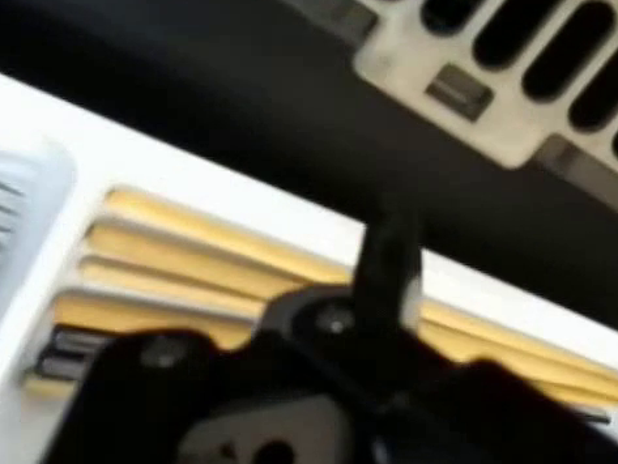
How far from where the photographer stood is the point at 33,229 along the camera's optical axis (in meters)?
0.28

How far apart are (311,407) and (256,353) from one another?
0.040ft

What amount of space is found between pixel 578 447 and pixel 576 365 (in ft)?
0.86

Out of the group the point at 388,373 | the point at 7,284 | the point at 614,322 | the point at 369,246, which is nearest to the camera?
the point at 388,373

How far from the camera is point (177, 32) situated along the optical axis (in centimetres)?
29.1

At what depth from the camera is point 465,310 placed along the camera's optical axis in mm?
320

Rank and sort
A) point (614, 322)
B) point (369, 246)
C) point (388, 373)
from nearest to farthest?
point (388, 373) < point (369, 246) < point (614, 322)

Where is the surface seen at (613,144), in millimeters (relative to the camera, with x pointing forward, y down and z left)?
(190, -18, -62)

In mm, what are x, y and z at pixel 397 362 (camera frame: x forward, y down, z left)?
(108, 14, -10)

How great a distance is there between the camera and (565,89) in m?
0.18

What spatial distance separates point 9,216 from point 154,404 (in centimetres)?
18.7

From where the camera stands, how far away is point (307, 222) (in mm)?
273

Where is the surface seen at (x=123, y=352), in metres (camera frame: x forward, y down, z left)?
(0.115, 0.013, 0.020)

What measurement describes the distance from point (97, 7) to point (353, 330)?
7.67 inches

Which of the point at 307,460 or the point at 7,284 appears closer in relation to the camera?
the point at 307,460

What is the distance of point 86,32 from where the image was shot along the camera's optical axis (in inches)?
11.28

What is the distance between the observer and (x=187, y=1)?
0.29 metres

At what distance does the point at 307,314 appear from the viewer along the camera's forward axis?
0.12 metres

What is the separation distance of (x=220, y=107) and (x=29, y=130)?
5.8 cm

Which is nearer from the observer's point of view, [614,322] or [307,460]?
[307,460]

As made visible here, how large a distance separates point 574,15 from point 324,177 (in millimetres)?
144

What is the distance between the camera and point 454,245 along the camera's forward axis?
0.33 meters
